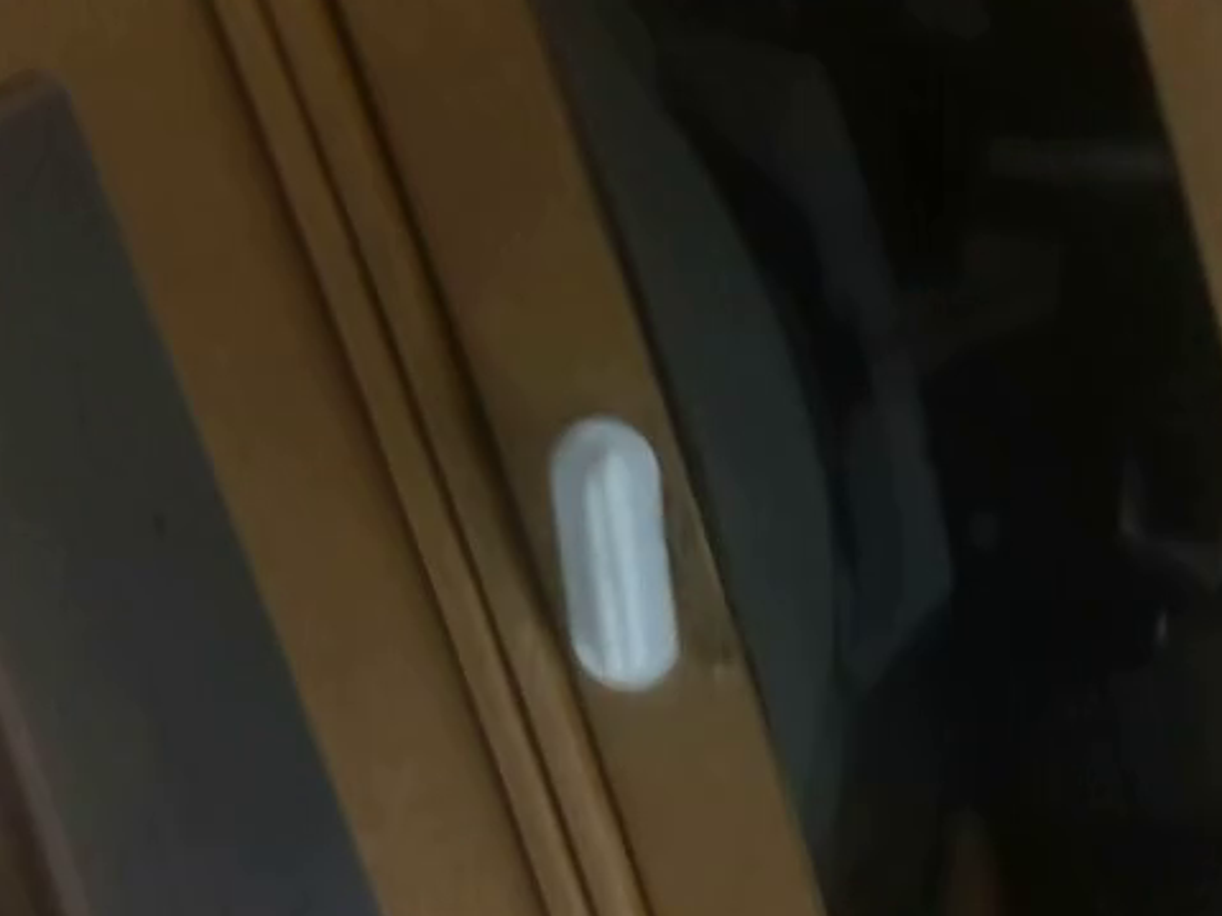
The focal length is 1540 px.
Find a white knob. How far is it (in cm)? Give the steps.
Location: (603, 470)
Opposite edges: (598, 418), (628, 689)
Apparent size = sqrt((628 - 598)^2 + (689 - 418)^2) = 273 px
Real size: about 4.0 cm
Depth = focal length * real size / apparent size = 1540 * 4.0 / 273 = 22.6 cm
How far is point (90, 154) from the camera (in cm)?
22.9
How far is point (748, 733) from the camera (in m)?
0.22
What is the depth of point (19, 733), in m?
0.26
